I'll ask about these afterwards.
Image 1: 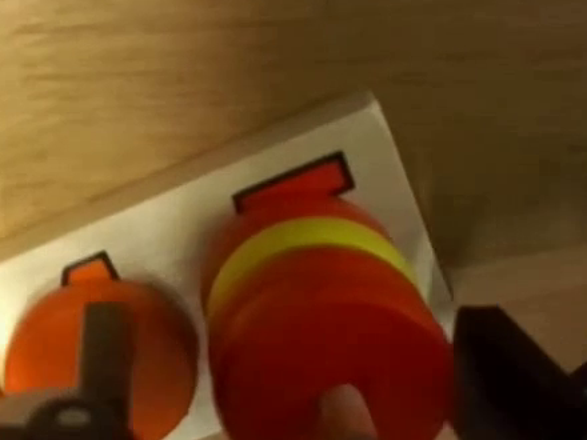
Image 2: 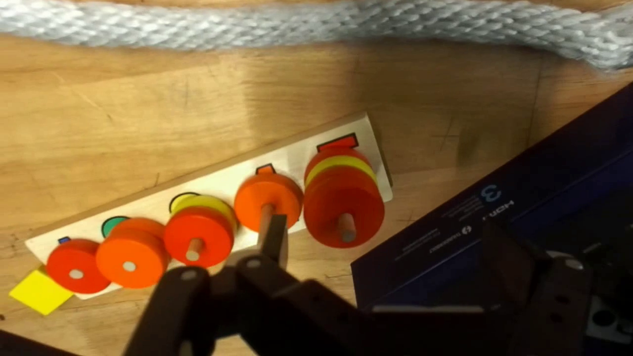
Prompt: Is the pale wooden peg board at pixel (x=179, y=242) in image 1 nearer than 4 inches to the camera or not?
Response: No

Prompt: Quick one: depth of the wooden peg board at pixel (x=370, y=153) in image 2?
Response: 8.0 inches

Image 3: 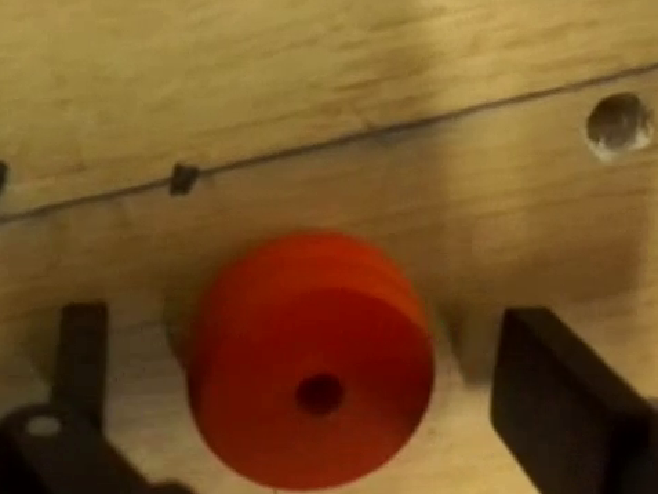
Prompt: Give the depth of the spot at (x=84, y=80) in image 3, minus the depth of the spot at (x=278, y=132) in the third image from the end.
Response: -1.9 inches

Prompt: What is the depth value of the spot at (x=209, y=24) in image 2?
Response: 6.4 inches

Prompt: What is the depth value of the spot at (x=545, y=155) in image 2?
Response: 8.0 inches

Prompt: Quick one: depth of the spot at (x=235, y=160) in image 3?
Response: 6.0 inches

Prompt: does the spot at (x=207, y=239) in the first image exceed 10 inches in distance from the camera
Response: No

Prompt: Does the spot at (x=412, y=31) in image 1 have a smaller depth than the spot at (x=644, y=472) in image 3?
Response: No

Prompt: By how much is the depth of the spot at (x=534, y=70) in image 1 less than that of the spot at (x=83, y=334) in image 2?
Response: 3.4 inches

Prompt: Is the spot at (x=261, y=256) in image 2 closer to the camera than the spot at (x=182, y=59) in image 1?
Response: Yes

